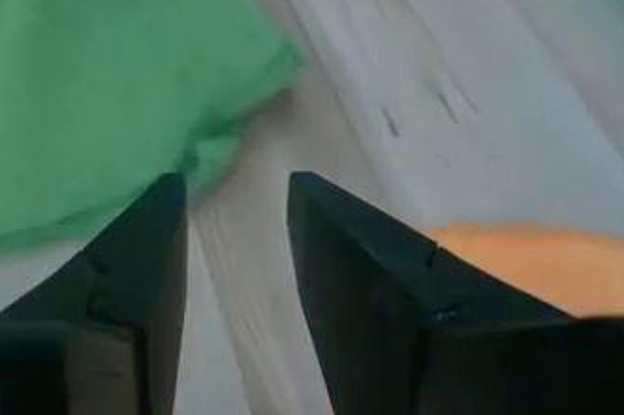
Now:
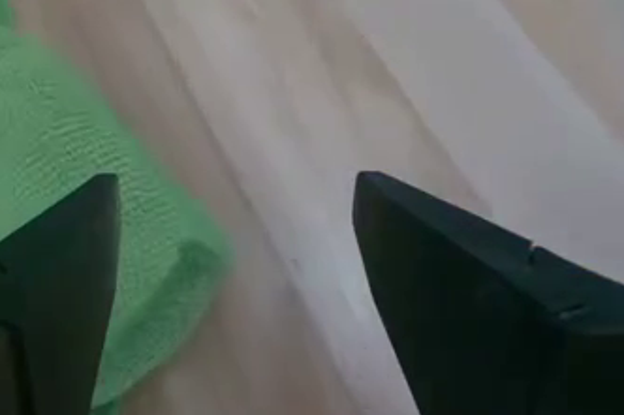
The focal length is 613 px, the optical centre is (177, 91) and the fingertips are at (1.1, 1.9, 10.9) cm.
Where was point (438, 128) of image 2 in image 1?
[434, 31]
